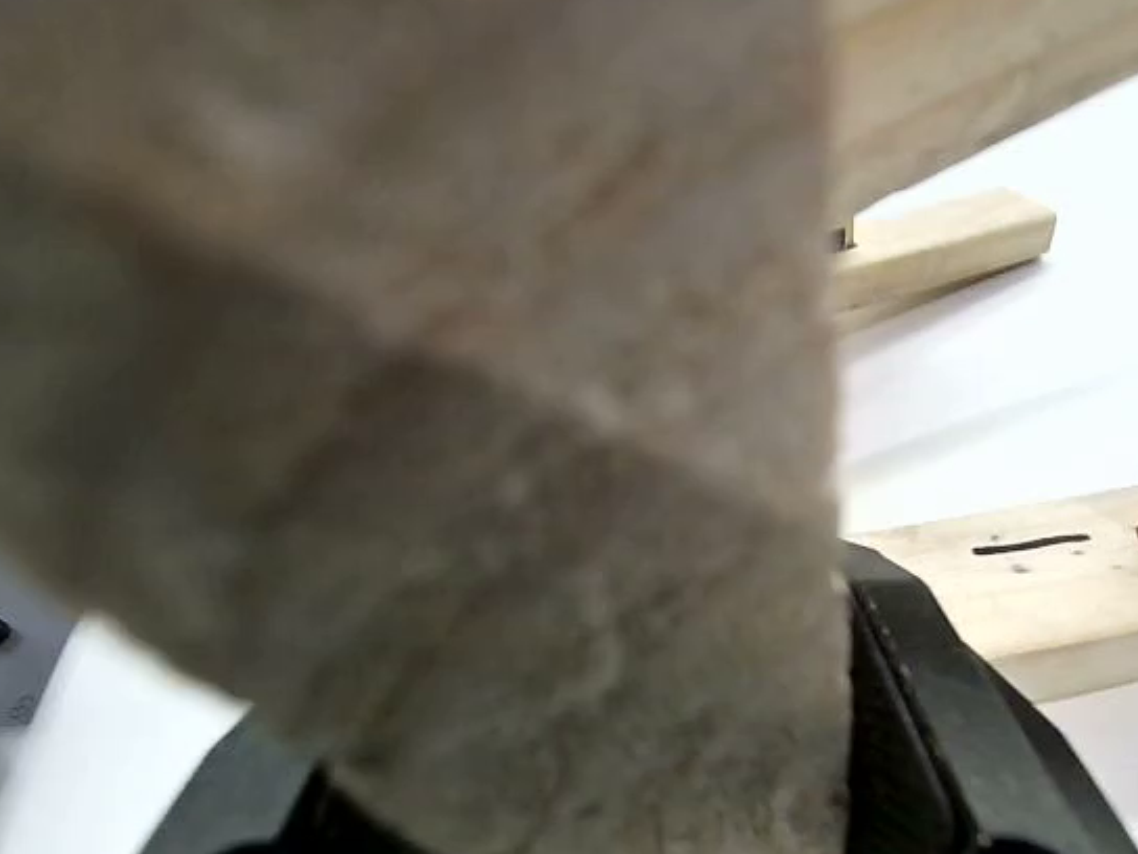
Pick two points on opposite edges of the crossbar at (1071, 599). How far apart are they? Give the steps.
True size ≈ 4.4 cm
Opposite edges: (1055, 504), (1087, 692)
Apparent size = √((1087 − 1055)² + (692 − 504)²) = 191 px
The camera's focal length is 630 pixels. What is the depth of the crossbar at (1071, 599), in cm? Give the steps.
Distance from the camera = focal length × true size / apparent size = 630 × 4.4 / 191 = 14.5 cm
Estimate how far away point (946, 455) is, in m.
0.20
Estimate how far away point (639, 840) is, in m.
0.06
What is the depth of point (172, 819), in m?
0.06
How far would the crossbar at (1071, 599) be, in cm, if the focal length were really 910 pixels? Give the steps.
Distance from the camera = focal length × true size / apparent size = 910 × 4.4 / 191 = 21.0 cm
